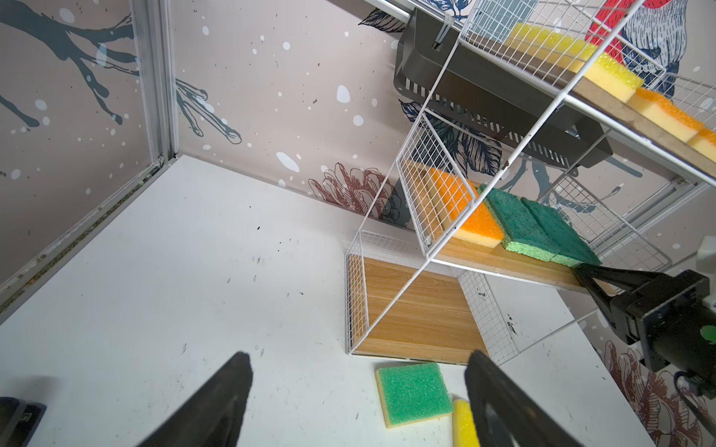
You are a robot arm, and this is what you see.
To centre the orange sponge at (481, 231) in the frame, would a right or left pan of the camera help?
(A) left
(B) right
(B) right

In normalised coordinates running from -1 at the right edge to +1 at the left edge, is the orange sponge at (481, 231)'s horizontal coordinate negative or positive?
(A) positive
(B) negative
(B) negative

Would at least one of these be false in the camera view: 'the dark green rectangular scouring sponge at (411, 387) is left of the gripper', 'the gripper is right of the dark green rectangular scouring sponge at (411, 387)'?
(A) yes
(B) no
(A) yes

